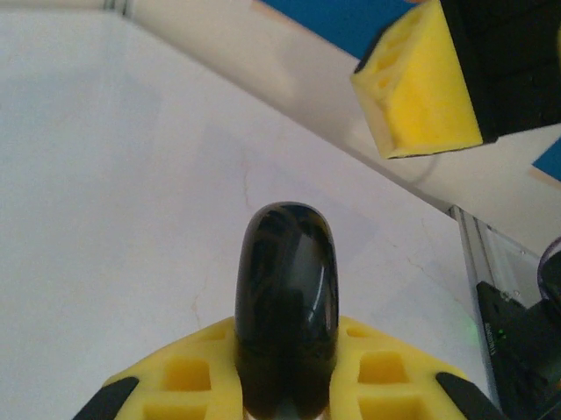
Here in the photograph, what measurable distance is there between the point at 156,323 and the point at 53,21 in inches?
19.01

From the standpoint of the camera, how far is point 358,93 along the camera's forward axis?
0.373 feet

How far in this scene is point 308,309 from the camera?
0.199 feet

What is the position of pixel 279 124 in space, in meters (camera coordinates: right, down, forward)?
(-0.001, -0.138, 0.554)

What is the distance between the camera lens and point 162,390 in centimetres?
6.2

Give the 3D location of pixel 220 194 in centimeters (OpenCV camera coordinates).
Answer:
(-6.2, -1.6, 35.9)

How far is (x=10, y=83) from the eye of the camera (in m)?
0.343

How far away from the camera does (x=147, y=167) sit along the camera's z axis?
340 mm

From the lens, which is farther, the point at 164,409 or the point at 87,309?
the point at 87,309

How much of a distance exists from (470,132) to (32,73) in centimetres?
43.6

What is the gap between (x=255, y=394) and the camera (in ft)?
0.214

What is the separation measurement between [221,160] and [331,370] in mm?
363

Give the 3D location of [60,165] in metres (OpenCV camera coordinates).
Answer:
(-0.189, -0.038, 0.293)

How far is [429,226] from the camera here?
51.4 cm

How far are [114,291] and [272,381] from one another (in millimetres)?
204

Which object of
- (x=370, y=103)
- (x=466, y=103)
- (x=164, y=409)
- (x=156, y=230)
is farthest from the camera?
(x=156, y=230)

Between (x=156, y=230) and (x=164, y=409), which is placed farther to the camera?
(x=156, y=230)

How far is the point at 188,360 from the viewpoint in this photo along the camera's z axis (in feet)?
0.223

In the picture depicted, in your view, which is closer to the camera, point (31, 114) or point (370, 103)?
point (370, 103)

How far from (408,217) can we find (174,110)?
14.11 inches

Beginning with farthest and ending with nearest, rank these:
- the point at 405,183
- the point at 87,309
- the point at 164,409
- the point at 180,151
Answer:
the point at 405,183, the point at 180,151, the point at 87,309, the point at 164,409

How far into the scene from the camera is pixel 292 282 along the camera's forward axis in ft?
0.202

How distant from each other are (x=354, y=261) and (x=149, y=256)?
0.210 meters
